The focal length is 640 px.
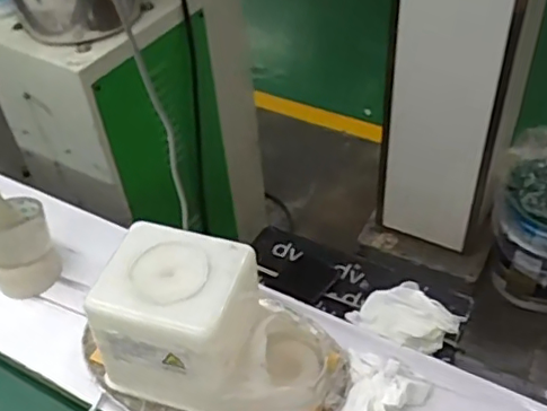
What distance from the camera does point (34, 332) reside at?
85.8cm

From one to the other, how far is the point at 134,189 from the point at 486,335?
0.913 m

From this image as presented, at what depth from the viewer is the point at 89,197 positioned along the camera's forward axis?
1383 millimetres

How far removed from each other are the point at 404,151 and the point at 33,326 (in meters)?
1.038

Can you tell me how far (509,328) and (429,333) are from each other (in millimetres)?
774

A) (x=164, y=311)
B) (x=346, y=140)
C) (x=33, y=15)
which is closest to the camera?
(x=164, y=311)

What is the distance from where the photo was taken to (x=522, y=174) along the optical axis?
4.784 feet

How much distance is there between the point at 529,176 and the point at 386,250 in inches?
17.96

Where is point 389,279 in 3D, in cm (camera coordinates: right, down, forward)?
(18.5, 11.7, 101.7)

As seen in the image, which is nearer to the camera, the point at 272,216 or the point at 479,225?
the point at 479,225

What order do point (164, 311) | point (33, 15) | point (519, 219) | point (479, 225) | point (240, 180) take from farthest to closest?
point (240, 180) → point (479, 225) → point (519, 219) → point (33, 15) → point (164, 311)

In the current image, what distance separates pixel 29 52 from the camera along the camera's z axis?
3.930 feet

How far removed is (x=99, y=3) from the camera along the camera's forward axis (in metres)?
1.266

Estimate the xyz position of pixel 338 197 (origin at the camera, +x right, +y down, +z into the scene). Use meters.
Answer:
(0.193, -0.025, 1.892)

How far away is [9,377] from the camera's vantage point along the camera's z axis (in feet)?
2.847

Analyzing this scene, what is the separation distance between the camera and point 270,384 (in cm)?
68.9

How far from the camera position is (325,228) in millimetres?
1954

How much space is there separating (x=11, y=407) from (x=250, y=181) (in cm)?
121.4

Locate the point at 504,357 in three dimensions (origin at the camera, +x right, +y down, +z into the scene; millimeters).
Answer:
(563, 370, 1554)

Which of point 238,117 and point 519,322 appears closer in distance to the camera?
point 519,322

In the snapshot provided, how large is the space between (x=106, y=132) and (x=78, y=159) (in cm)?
13.1

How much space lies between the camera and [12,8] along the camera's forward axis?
1250 millimetres

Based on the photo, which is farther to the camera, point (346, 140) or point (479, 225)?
point (346, 140)
